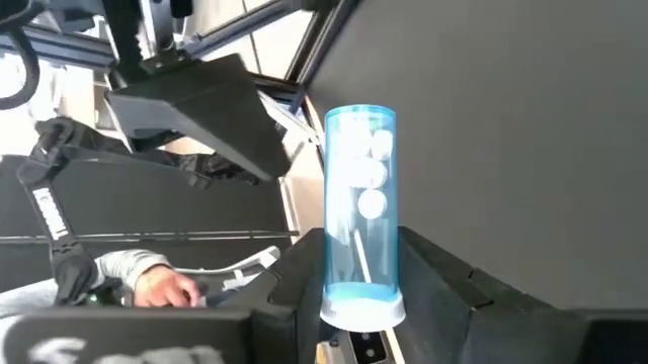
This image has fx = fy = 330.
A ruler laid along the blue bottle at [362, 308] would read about 66 mm.
